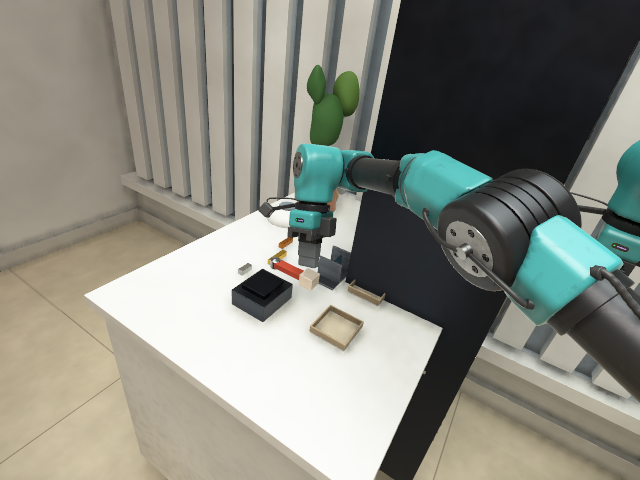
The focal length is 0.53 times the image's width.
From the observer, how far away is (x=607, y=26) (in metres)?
0.50

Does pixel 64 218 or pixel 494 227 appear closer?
pixel 494 227

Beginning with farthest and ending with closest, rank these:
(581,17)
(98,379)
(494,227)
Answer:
1. (98,379)
2. (581,17)
3. (494,227)

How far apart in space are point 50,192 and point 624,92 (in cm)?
252.0

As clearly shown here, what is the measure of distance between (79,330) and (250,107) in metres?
1.27

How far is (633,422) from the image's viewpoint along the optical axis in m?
1.14

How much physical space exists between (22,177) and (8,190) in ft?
0.30

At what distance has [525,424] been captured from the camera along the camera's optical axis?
1.46 metres

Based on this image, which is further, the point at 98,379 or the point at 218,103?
the point at 218,103

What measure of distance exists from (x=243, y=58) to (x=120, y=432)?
149.7 centimetres

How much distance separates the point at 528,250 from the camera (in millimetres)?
335

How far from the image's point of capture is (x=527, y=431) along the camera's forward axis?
1442mm

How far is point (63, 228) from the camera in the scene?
6.879ft

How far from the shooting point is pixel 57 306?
171.1cm

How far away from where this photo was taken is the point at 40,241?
1986 millimetres

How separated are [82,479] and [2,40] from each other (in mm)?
1843

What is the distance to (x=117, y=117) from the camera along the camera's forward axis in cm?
212.7

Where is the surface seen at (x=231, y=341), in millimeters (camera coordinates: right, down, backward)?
(-184, 211, -732)

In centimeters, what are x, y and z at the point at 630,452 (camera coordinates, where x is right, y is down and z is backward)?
(115.2, 78.9, -130.5)

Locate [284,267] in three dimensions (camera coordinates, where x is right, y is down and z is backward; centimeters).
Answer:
(-8.2, 6.3, -80.9)

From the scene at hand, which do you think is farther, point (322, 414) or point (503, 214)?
point (322, 414)

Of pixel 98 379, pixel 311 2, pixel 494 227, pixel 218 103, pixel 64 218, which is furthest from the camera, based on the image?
pixel 64 218

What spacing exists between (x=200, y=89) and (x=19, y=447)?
5.077ft
